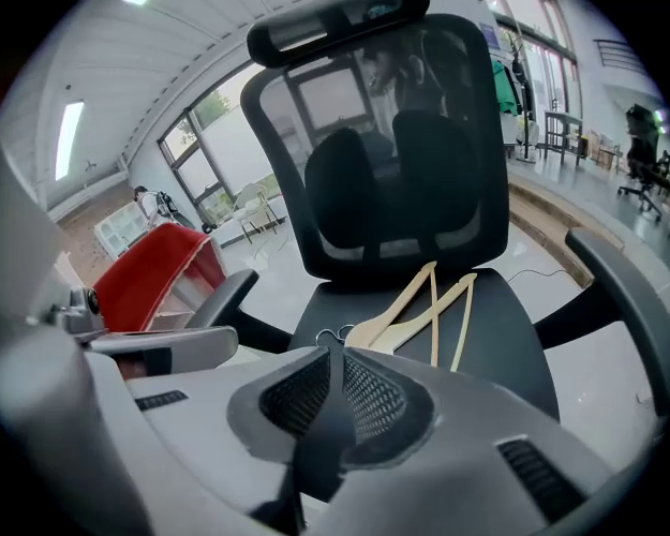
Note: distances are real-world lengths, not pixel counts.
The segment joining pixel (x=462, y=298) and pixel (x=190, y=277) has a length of 59.5 cm.
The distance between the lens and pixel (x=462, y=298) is 27.8 cm.
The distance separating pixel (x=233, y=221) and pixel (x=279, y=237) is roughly 129.6 cm.
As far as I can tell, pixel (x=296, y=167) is 30.1 cm from the camera.
